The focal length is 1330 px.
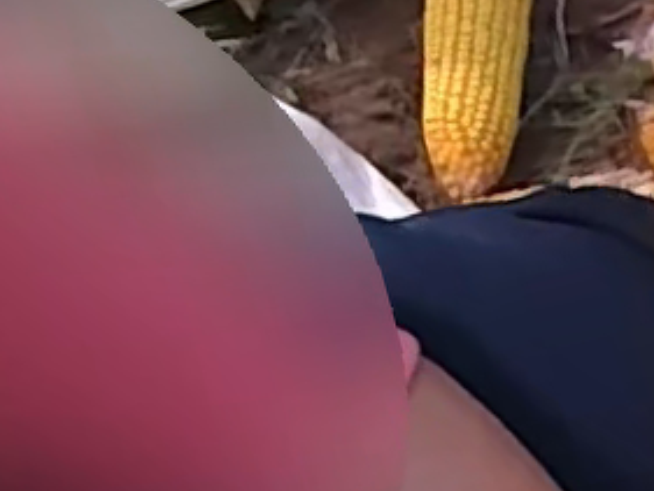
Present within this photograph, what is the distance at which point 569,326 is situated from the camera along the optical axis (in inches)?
15.18

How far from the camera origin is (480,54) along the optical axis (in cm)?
77.2

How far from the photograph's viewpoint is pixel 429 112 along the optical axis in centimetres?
76.6

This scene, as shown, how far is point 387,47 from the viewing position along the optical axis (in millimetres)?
827

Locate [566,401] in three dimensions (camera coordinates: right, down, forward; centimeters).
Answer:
(7.1, 4.6, 38.8)

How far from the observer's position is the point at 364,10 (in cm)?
83.8

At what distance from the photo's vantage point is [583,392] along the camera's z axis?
0.386 meters

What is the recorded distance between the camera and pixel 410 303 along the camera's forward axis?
39.2cm

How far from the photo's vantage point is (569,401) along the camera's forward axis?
0.387m

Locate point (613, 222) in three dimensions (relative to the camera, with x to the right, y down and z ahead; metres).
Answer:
(0.087, -0.007, 0.401)

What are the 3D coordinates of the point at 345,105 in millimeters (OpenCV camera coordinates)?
(12, -85, 828)

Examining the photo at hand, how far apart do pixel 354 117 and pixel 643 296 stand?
46.1 cm

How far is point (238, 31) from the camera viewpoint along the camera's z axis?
85.4 centimetres

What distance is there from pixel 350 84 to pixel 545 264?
0.446 meters

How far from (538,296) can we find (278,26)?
494 millimetres
